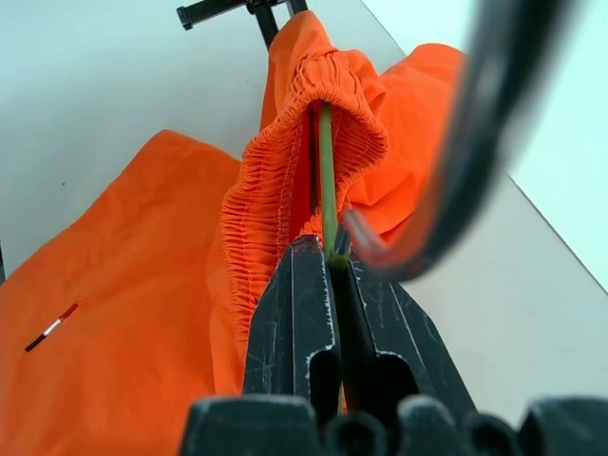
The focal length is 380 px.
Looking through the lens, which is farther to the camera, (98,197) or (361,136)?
(98,197)

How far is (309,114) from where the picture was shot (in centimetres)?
11.1

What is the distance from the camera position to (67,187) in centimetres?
28.1

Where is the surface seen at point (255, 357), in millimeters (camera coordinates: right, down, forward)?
(-7, 21, 61)

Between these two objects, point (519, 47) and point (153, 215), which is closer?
point (519, 47)

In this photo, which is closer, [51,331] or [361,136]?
[361,136]

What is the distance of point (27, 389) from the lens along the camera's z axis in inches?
8.34

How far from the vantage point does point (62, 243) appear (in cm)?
25.5

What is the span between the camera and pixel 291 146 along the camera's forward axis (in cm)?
11.2

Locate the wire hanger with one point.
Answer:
(326, 162)

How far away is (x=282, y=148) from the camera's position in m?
0.112

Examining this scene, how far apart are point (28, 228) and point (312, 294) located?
278 mm

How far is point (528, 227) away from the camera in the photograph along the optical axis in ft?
0.891

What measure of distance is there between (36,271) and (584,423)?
0.946 ft

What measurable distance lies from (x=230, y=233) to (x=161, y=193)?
176 mm

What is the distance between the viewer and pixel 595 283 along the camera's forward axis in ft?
0.840

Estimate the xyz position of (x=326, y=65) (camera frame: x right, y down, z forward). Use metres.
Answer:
(0.008, -0.049, 0.113)

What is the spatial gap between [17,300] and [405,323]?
26.3cm
